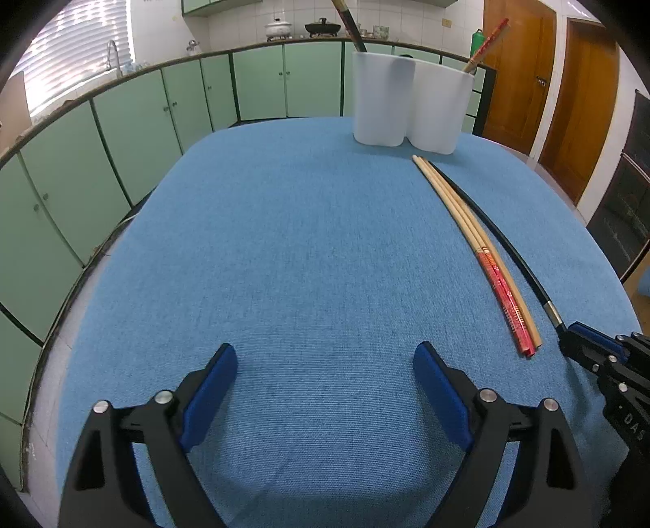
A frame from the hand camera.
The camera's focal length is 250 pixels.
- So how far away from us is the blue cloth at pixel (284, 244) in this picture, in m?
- About 0.167 m
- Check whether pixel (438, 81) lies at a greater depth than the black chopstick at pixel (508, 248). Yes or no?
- Yes
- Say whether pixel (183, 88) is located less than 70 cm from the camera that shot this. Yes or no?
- No
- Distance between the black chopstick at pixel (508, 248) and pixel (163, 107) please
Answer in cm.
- About 167.3 cm
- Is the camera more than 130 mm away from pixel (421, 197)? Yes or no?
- Yes
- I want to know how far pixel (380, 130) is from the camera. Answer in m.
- About 0.263 m
